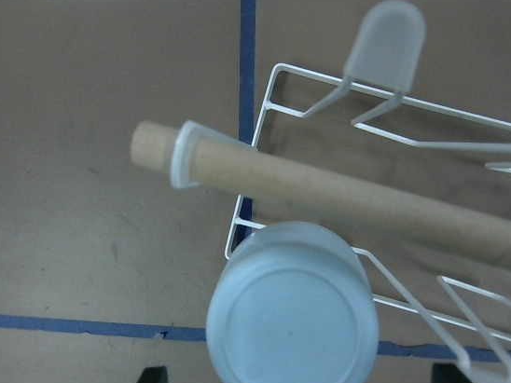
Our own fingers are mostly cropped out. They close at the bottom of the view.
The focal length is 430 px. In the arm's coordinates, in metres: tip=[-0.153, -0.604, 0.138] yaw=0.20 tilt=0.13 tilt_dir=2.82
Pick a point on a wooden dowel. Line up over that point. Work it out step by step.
Wooden dowel: at (477, 236)
Spot straight below the gripper: (297, 377)
Offset right in the picture ≈ 0.051 m
Offset up in the picture ≈ 0.055 m
Picture right, in the arm's axes = (cos(yaw), sin(yaw)) = (cos(0.20), sin(0.20)) = (0.980, 0.199)
Picture up, in the arm's axes = (-sin(yaw), cos(yaw)) = (-0.199, 0.980)
Move = offset right · picture right + offset up · picture up = 0.051 · (0.980, 0.199) + 0.055 · (-0.199, 0.980) = (0.039, 0.064) m
Target = tip + move = (-0.153, -0.604) + (0.039, 0.064) = (-0.114, -0.540) m
Length of the move = √(0.039² + 0.064²) = 0.075 m
Already lined up (within 0.02 m)? 0.075 ≥ 0.02, so no
